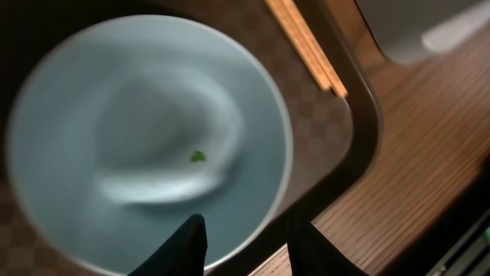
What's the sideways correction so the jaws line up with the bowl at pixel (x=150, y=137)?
59 millimetres to the left

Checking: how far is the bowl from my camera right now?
152 millimetres

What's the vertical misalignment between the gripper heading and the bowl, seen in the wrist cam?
5 millimetres up

